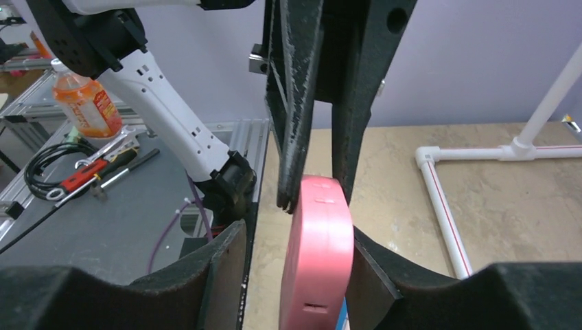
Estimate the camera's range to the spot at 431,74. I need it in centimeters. 67.2 centimeters.
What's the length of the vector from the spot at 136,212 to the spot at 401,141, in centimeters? 60.0 centimeters.
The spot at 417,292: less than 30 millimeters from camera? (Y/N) N.
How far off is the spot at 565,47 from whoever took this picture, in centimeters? 61.7 centimeters.
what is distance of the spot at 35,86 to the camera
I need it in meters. 1.066 meters.
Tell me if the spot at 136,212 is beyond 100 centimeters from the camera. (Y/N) N.
